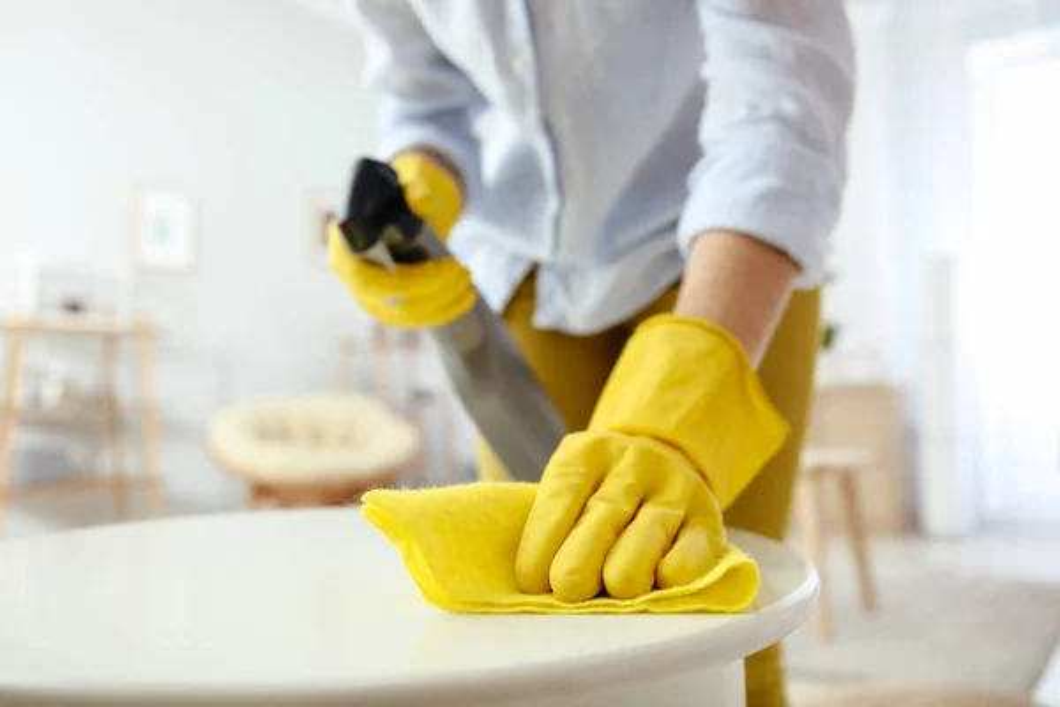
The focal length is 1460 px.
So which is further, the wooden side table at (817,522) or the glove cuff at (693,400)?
the wooden side table

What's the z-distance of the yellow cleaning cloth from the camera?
0.99 m

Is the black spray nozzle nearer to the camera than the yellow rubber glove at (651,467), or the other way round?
the yellow rubber glove

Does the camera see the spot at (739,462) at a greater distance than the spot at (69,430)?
no

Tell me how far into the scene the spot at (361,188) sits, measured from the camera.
1.23 m

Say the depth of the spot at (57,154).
4.99 m

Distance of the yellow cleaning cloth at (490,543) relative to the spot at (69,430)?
4.25 m

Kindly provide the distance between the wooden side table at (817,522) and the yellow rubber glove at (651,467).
2.67 m

